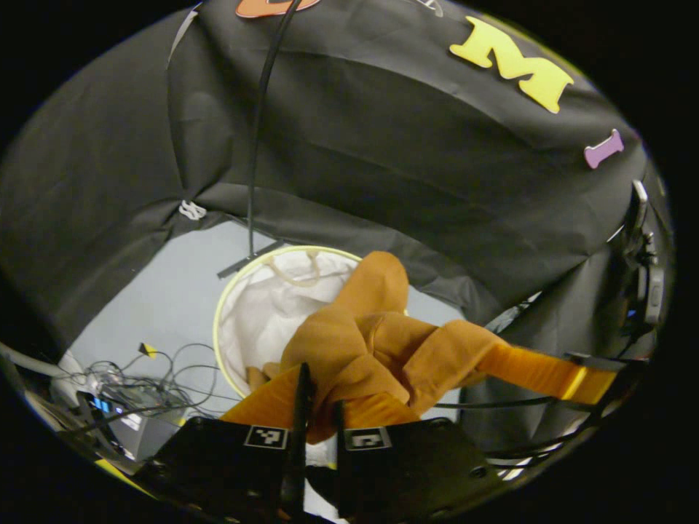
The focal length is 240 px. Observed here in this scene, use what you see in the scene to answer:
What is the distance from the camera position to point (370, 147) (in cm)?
59.0

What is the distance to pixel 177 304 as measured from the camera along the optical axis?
61.1 cm

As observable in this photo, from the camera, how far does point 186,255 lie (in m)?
0.732

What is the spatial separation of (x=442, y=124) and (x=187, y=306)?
98.3 centimetres

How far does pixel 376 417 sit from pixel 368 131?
2.199 ft

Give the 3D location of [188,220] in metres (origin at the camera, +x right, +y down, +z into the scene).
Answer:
(-0.654, -0.200, 0.780)

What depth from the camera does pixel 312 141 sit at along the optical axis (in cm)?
59.9

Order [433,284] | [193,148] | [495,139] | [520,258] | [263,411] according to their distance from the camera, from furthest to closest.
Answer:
[433,284]
[520,258]
[193,148]
[495,139]
[263,411]

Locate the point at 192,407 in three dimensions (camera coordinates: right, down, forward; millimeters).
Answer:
(-438, 480, 427)

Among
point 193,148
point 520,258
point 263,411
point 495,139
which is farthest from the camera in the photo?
point 520,258

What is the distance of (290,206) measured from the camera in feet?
2.797

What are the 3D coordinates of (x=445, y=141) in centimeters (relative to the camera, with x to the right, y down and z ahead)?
(27.1, -37.0, 51.7)

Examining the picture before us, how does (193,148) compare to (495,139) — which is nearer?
(495,139)

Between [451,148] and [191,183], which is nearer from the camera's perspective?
[451,148]

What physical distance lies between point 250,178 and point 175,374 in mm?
681

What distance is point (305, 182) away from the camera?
2.444 ft

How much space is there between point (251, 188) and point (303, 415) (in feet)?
1.972

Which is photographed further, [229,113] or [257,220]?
[257,220]

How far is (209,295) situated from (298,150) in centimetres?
62.1

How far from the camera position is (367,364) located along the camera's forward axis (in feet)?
0.385

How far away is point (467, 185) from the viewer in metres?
0.628

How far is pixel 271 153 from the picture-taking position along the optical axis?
650 mm

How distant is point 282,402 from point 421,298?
3.672 feet
